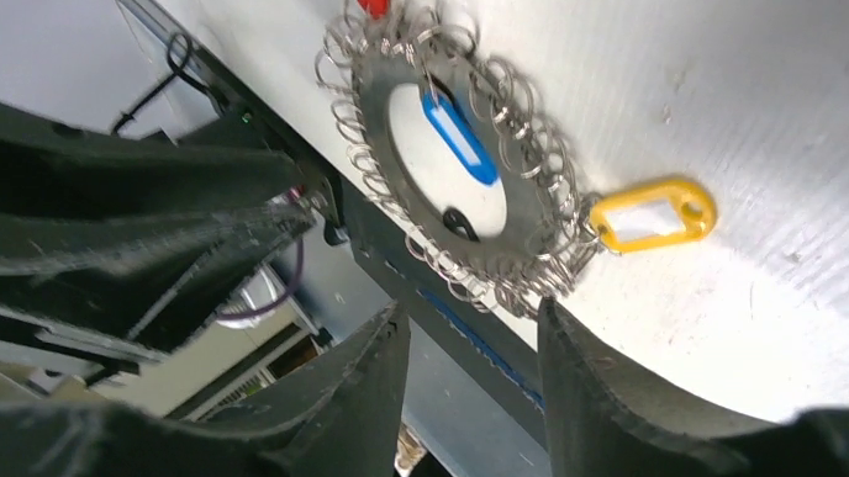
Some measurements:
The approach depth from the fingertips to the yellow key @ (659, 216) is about 1.6 in.
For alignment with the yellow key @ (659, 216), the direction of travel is right.
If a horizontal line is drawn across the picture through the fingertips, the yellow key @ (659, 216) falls above it.
